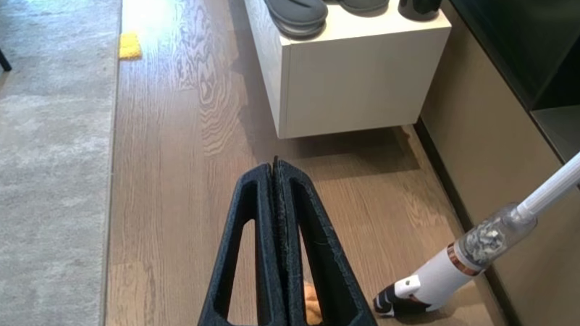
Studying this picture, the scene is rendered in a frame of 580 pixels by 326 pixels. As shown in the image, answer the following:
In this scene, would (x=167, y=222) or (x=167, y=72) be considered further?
(x=167, y=72)

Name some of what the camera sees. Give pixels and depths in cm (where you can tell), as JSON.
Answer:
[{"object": "floor", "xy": [175, 237], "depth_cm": 115.2}, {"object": "cloth", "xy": [312, 303]}]

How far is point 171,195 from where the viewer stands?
123.9cm

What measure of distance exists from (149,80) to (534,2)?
3.606 ft

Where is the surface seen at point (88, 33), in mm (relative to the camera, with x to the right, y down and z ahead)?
(-755, -484, 1684)

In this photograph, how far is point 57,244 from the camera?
1.108 m

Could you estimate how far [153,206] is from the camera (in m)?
1.211

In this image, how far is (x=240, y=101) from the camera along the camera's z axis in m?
1.491

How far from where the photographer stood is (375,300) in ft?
3.397

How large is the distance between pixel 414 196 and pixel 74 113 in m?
1.051

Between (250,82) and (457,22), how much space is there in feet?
2.137

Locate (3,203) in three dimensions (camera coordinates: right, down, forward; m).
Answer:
(-0.785, 0.107, 1.178)

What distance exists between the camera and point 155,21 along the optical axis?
175.4cm

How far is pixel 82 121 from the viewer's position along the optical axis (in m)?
1.395

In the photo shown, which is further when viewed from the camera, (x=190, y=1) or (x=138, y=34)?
(x=190, y=1)

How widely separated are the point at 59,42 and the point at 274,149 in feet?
3.062

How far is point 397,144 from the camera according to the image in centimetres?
141.4

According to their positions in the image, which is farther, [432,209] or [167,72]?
[167,72]
